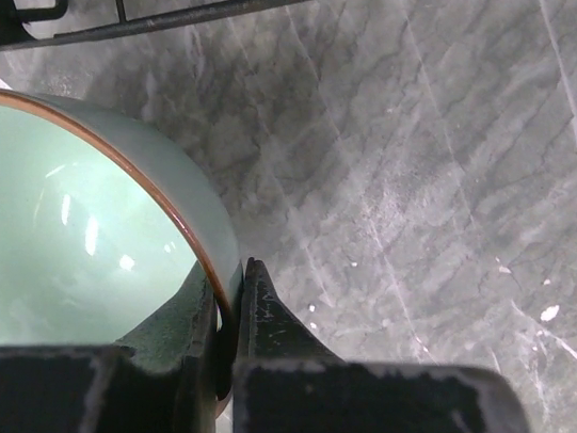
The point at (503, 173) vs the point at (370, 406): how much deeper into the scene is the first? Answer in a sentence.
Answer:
The point at (503, 173) is farther from the camera than the point at (370, 406) by 14 centimeters.
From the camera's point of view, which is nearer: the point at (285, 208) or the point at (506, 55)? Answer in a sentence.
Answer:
Comparing the point at (285, 208) and the point at (506, 55), the smaller distance from the camera belongs to the point at (506, 55).
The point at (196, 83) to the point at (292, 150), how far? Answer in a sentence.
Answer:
From the point at (196, 83) to the point at (292, 150) it is 4 centimeters.
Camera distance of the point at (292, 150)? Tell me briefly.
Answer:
The depth of the point at (292, 150) is 17 centimeters.
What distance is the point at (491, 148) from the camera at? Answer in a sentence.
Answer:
From the viewpoint of this photo, the point at (491, 148) is 17 centimeters away.
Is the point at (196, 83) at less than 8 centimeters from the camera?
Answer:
No.
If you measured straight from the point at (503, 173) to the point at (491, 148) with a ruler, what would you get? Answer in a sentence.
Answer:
The estimated distance from the point at (491, 148) to the point at (503, 173) is 1 centimeter.
